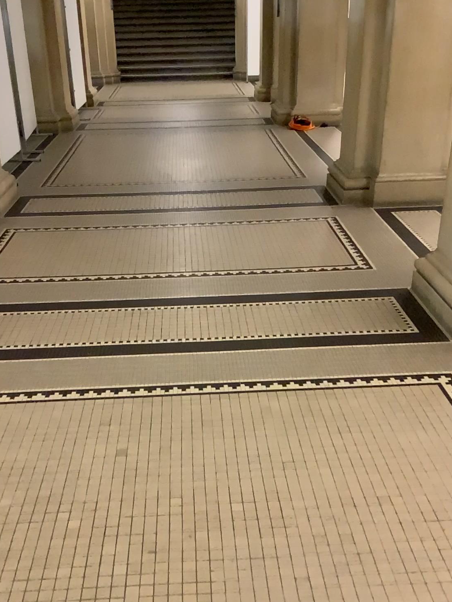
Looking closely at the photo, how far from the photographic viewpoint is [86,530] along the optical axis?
2.24 m

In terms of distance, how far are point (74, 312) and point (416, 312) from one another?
6.64ft

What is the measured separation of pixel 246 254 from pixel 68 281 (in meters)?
1.27

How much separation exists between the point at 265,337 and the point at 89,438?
1207 millimetres

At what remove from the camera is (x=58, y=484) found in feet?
8.09

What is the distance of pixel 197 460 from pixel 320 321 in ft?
4.62

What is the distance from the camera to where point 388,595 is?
1.98 meters

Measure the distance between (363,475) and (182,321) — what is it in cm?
160

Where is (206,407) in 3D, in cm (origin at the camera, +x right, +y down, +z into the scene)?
(-9, 48, 295)

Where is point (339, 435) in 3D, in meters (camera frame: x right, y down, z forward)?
(0.47, 0.56, 2.74)

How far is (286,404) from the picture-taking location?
2.97 meters

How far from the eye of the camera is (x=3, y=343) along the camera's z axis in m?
3.56

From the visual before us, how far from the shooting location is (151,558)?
83.4 inches

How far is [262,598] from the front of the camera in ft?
6.46

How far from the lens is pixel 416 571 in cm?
206

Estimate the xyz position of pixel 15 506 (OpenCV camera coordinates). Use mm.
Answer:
(-765, 748, 2354)

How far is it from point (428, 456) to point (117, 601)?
1.33m

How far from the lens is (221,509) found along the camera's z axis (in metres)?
2.33
